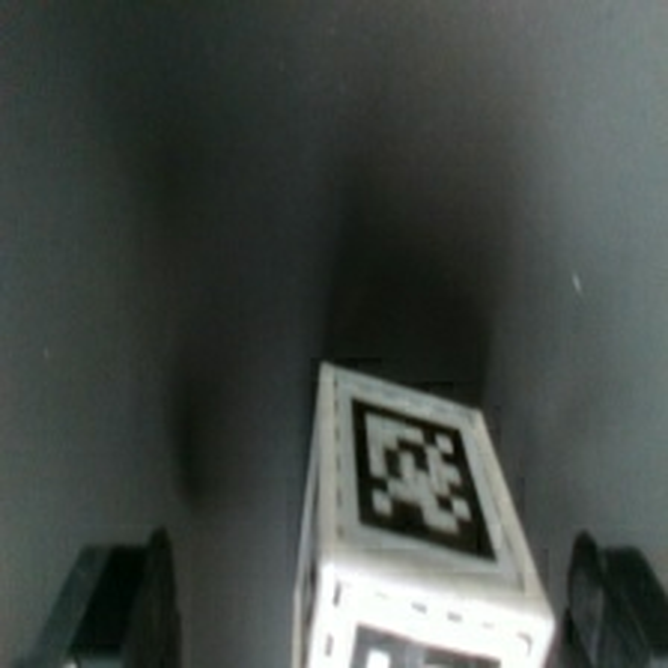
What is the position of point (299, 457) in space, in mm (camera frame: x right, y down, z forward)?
(-7, 14, 90)

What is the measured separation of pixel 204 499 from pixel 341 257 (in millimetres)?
38

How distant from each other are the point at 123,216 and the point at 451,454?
59 mm

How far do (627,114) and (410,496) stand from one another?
50mm

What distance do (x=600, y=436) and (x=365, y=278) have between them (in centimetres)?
4.9

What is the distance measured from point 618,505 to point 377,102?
67 mm

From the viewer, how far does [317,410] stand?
3.24 inches

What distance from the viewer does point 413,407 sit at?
8.5 centimetres

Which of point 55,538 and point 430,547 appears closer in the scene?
point 430,547

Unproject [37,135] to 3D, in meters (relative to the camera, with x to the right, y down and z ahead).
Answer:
(-0.048, -0.017, 0.075)

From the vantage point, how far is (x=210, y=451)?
0.089 meters

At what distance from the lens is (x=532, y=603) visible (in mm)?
62

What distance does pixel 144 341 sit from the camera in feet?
0.275

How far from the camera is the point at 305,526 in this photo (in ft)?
0.288

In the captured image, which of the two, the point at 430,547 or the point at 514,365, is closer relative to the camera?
the point at 430,547

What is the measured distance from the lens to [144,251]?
0.080 metres

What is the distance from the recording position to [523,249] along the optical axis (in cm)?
8.2

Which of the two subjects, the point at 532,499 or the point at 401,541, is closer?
the point at 401,541

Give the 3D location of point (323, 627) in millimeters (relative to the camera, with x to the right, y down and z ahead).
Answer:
(-2, 22, 61)

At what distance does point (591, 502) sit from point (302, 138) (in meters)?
0.070

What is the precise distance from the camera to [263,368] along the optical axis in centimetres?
8.6
